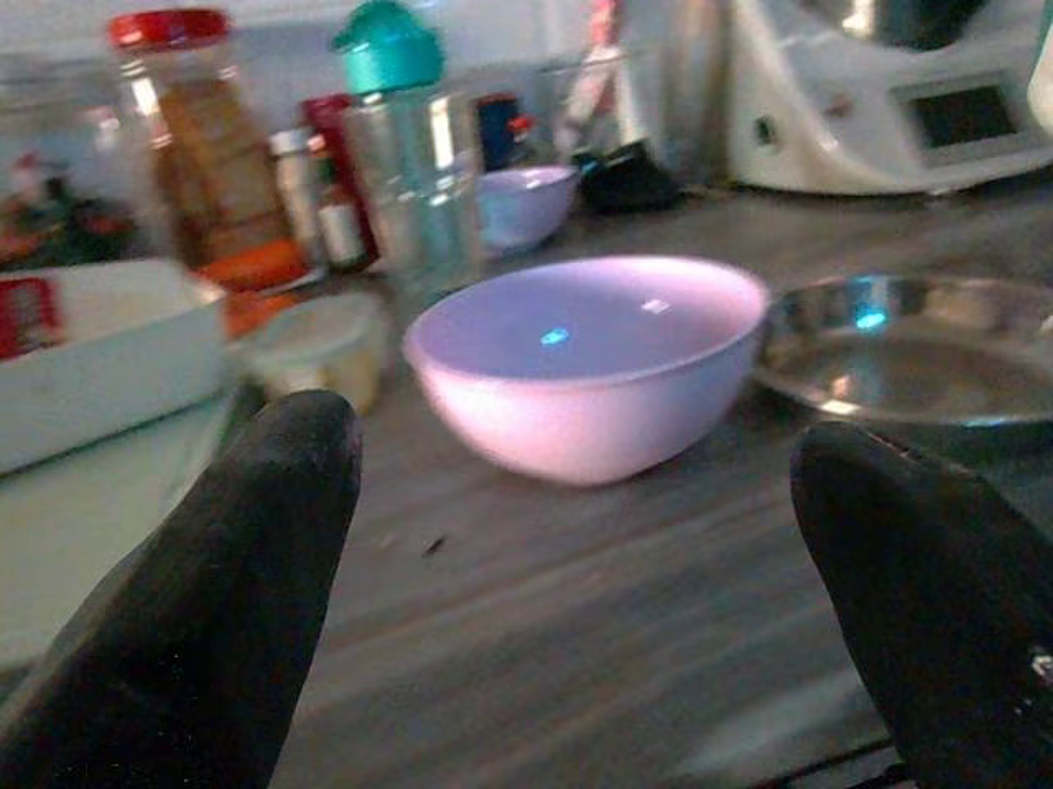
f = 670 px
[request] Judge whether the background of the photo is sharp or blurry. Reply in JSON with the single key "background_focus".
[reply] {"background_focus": "blurry"}
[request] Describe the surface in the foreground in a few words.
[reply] A grey, streaky countertop
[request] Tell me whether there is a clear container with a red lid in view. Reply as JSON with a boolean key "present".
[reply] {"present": true}
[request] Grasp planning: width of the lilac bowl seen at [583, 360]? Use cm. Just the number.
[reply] 12.4
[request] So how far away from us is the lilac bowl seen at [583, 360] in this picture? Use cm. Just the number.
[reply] 31.9
